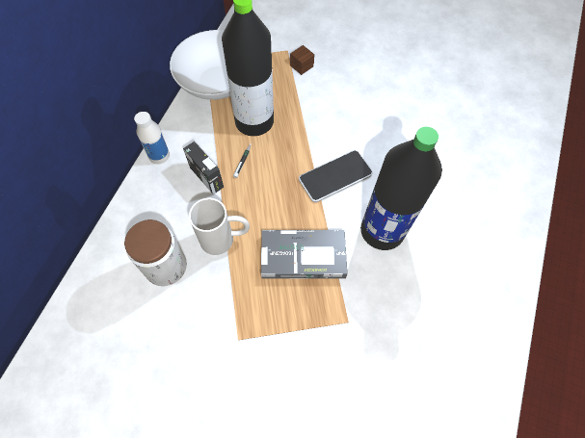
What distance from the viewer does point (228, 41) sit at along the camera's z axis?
78.1 centimetres

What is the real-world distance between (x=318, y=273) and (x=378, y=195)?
0.19 m

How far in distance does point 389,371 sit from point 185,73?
2.551 feet

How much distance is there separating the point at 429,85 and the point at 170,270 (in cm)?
72.5

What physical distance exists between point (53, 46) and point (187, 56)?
28.5cm

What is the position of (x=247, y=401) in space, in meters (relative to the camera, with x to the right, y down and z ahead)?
(-0.077, 0.310, 0.759)

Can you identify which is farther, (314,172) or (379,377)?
(314,172)

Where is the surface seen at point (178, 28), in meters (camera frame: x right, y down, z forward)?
(-0.362, -0.608, 1.430)

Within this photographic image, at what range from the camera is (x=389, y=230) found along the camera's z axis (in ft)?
2.63

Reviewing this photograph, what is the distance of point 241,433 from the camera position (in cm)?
73.7

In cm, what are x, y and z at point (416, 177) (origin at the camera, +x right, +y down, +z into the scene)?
(18.0, -6.0, 65.9)

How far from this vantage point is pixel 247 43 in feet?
2.53

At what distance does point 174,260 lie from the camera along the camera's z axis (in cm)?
78.1

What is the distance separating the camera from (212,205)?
2.686 ft

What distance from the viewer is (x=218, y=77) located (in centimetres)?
106.1

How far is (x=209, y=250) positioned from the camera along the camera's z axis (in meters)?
0.85

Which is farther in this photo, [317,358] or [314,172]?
[314,172]

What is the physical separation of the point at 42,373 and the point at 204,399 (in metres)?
0.29

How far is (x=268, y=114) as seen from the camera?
951mm

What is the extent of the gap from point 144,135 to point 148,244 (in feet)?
0.83
